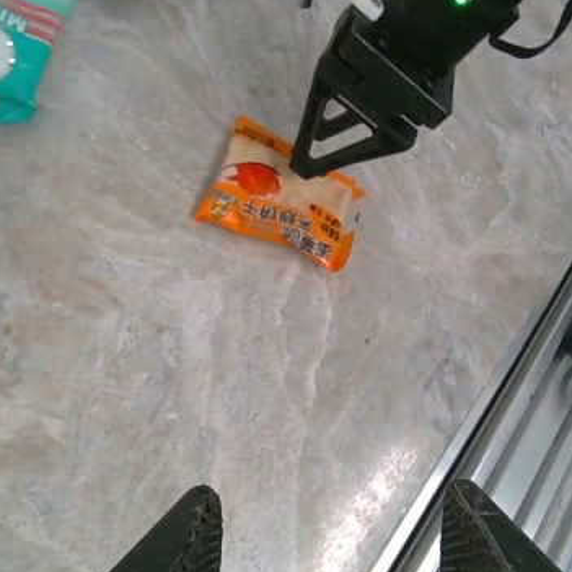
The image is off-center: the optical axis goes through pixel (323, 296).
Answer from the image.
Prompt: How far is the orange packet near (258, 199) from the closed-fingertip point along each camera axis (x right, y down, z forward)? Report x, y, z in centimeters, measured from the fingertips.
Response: (-4.1, -9.1, 29.1)

